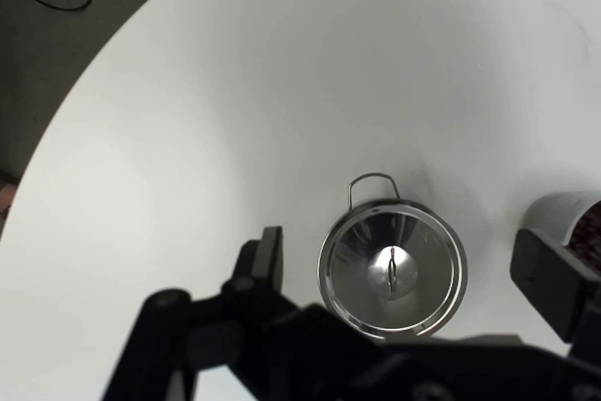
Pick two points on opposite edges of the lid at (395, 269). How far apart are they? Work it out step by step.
True size ≈ 10.1 cm
Edge pixels: (335, 225), (453, 312)
Size in pixels = √((453 - 335)² + (312 - 225)²) = 147 px
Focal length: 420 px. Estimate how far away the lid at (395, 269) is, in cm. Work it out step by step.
Distance = focal length · true size / size in pixels = 420 · 10.1 / 147 = 28.9 cm
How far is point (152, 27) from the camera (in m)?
0.360
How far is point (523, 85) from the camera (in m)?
0.347
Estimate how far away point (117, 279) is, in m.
0.377
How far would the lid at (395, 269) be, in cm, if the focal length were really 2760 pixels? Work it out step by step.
Distance = focal length · true size / size in pixels = 2760 · 10.1 / 147 = 189.6 cm
